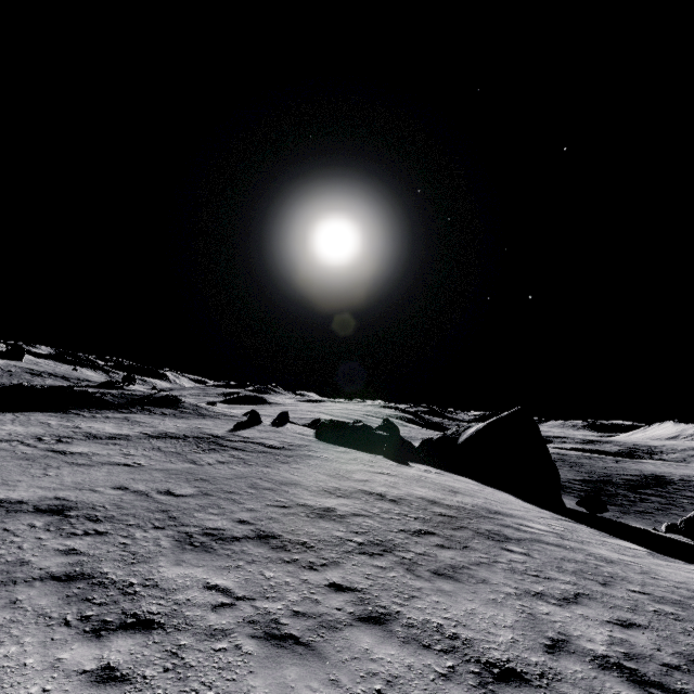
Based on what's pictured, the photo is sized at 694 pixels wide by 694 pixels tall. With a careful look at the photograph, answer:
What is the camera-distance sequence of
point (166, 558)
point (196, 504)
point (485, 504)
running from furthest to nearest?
point (485, 504), point (196, 504), point (166, 558)

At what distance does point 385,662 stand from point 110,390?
44625mm

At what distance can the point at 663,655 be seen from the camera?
6.16 meters

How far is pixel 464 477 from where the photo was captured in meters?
24.5

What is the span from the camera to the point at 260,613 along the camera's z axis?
6168 mm

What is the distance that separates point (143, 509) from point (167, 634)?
20.1 feet

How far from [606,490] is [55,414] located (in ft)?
206

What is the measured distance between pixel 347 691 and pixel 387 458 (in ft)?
74.5

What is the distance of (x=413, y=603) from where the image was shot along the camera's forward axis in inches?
275

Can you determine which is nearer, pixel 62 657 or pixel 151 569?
pixel 62 657

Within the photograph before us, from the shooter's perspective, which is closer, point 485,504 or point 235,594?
point 235,594

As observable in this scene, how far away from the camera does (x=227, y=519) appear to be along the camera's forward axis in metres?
10.3

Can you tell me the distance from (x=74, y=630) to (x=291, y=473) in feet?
39.2

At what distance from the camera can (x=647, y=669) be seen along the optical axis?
574 centimetres

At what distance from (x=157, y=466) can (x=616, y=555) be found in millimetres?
17885

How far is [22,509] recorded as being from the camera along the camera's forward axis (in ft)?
31.1

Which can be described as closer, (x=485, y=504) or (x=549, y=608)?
(x=549, y=608)

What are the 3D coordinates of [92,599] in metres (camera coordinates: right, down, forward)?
(-4.42, 4.38, 6.03)

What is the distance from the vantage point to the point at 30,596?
590 cm

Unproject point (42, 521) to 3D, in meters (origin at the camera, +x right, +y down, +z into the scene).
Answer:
(-7.78, 4.45, 8.88)

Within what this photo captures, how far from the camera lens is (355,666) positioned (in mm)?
5172

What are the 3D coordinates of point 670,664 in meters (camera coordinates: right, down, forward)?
(5.55, 5.43, 5.95)

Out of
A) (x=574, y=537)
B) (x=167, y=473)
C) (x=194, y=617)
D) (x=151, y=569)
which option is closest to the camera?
(x=194, y=617)
